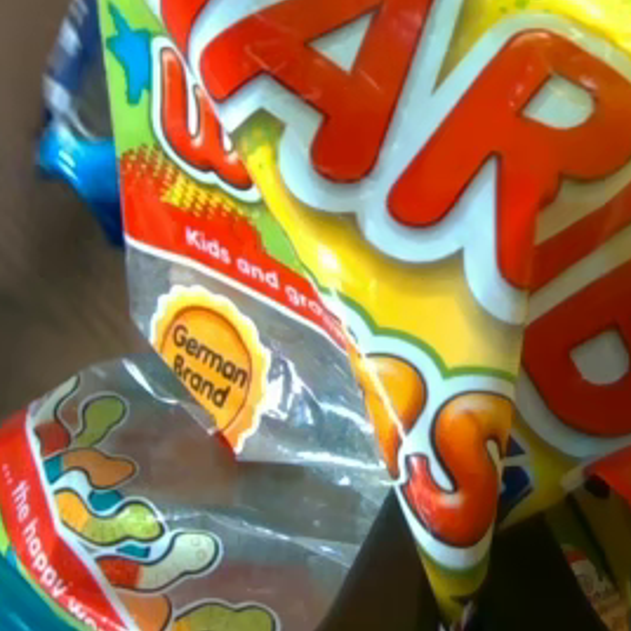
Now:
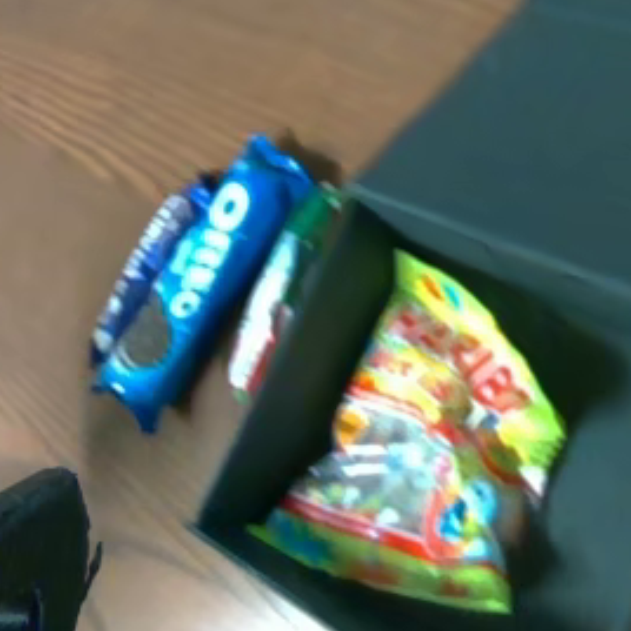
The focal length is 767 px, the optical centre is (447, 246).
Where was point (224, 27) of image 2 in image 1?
out of view
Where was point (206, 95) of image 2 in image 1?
out of view
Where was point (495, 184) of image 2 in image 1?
out of view
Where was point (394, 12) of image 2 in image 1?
out of view
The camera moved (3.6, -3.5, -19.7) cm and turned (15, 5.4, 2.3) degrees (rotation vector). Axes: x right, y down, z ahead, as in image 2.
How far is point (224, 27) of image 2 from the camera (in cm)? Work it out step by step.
In image 1: out of view, so can't triangulate
Depth by eye ≈ 57.0 cm
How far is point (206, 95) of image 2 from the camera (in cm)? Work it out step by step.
In image 1: out of view, so can't triangulate
Depth by eye ≈ 55.5 cm
